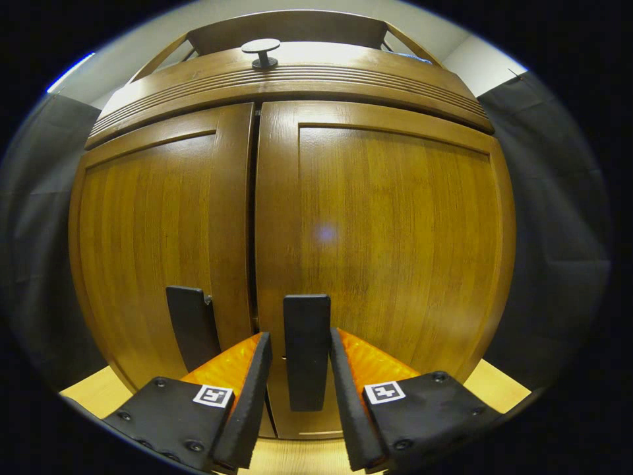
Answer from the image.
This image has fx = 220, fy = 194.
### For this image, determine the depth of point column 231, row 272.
Looks like 153 mm.

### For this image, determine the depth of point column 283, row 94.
Looks like 152 mm.

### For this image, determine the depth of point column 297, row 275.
Looks like 155 mm.

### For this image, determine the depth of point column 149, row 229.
Looks like 148 mm.

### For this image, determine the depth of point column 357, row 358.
Looks like 97 mm.

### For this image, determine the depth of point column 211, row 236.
Looks like 152 mm.

